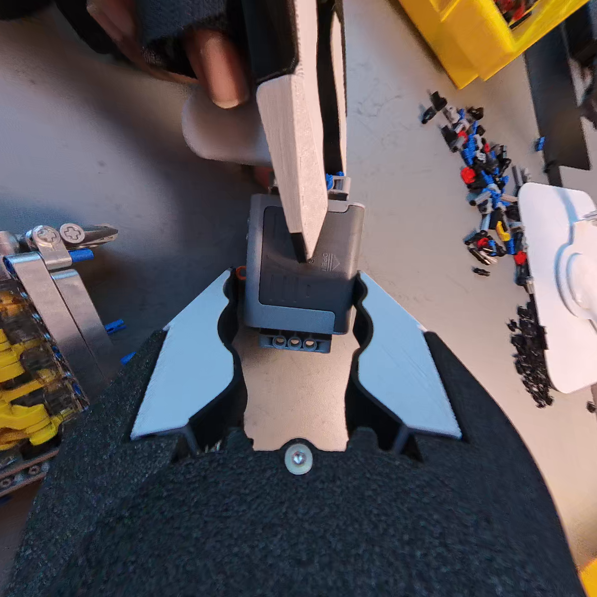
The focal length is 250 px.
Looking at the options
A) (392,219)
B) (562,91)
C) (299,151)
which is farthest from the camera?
(562,91)

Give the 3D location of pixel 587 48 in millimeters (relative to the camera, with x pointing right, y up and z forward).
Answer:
(392, 339, 340)

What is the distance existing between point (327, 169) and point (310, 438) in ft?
0.534

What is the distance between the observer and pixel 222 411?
67 millimetres

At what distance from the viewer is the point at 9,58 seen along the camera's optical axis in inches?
4.86

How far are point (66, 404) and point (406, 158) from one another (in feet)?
0.900

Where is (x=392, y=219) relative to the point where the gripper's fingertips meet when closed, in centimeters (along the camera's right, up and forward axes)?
(7.7, 5.0, 5.2)

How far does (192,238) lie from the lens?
147 mm

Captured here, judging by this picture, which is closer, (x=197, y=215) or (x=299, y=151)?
(x=299, y=151)

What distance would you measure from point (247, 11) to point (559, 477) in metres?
0.413

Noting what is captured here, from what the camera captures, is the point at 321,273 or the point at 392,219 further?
the point at 392,219

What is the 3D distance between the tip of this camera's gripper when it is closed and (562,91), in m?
0.474

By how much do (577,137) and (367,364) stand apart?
49.6 cm

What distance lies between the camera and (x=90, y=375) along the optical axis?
0.319 ft

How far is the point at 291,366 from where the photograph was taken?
161 millimetres

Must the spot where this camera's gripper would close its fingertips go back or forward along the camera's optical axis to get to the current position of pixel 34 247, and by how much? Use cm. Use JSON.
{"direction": "back", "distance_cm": 6.2}

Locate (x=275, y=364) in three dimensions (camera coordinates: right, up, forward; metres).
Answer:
(-0.014, -0.041, 0.157)

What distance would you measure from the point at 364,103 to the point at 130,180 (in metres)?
0.187

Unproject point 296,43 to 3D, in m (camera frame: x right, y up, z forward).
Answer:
(0.000, 0.073, 0.072)

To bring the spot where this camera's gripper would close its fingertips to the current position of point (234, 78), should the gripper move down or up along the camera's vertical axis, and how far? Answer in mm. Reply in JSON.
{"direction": "up", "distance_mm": 61}

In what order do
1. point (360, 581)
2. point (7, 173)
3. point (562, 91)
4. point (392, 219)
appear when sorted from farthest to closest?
1. point (562, 91)
2. point (392, 219)
3. point (7, 173)
4. point (360, 581)

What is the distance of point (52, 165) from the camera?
126 mm

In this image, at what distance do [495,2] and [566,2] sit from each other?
0.456 feet

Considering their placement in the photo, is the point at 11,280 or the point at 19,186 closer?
the point at 11,280

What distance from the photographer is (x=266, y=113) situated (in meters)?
0.082

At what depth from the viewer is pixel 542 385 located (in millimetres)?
249

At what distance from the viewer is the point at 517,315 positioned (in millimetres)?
250
